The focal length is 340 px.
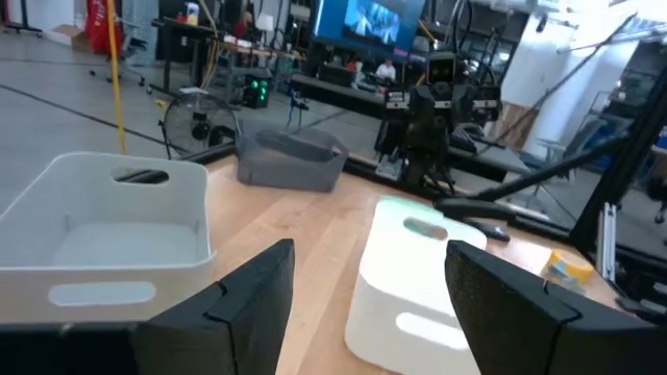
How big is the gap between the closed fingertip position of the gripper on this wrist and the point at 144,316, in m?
0.200

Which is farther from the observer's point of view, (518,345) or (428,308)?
(428,308)

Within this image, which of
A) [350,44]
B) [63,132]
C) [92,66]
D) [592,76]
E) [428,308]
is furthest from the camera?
[92,66]

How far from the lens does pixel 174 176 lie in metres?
0.372

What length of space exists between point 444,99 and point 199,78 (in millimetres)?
5052

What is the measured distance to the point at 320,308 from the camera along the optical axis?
0.343 meters

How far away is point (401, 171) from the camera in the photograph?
766 millimetres

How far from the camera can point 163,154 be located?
2869 millimetres

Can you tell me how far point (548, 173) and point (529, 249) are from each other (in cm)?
15.8

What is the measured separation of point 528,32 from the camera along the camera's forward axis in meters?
4.415

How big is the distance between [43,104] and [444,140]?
13.063ft

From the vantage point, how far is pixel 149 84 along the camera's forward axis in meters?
4.702

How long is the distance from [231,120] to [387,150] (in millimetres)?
2024

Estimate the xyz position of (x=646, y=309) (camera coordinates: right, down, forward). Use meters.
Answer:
(0.466, 0.178, 0.501)

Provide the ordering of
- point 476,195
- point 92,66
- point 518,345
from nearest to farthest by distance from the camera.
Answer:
point 518,345
point 476,195
point 92,66

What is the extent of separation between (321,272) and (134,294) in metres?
0.194

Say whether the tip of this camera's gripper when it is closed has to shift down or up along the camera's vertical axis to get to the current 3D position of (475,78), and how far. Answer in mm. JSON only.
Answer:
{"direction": "up", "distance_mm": 213}

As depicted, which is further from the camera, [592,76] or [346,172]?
[592,76]

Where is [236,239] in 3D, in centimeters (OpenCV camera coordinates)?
(-12.4, 5.9, 41.9)

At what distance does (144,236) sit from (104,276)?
0.567ft

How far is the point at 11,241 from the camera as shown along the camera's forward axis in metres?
0.237

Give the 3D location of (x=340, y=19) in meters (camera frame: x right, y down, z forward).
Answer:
(0.013, -0.547, 1.067)

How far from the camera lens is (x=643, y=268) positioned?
2.231 feet

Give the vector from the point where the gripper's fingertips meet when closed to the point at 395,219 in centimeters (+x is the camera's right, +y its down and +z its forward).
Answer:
(6.4, 1.6, 31.5)

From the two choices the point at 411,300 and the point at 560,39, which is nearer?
the point at 411,300

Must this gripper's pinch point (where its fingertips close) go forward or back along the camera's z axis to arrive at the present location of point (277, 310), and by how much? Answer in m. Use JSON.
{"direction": "back", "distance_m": 0.024}

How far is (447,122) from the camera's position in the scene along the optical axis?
56.7 centimetres
